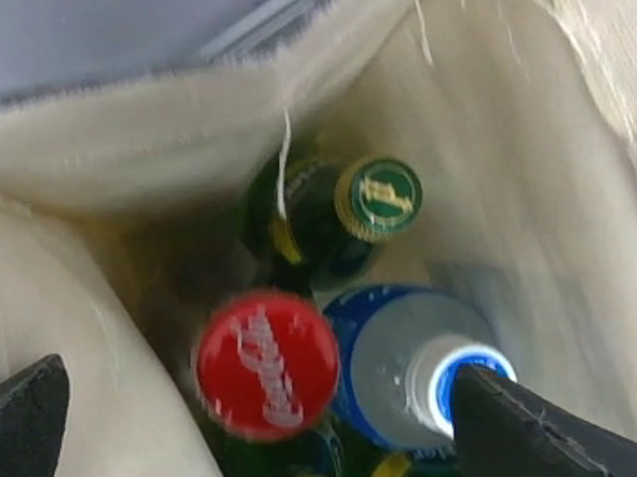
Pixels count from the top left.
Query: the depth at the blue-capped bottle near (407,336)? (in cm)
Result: From the lens, the blue-capped bottle near (407,336) is about 24.3 cm away.
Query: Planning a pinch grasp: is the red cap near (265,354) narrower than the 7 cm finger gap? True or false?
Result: True.
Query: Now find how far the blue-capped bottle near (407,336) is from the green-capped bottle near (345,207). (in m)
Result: The vector from the green-capped bottle near (345,207) to the blue-capped bottle near (407,336) has a length of 0.049 m.
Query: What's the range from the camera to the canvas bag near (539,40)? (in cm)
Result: In camera coordinates, the canvas bag near (539,40) has a depth of 15.5 cm.
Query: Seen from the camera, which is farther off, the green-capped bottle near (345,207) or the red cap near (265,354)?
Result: In this photo, of the green-capped bottle near (345,207) and the red cap near (265,354), the more distant one is the green-capped bottle.
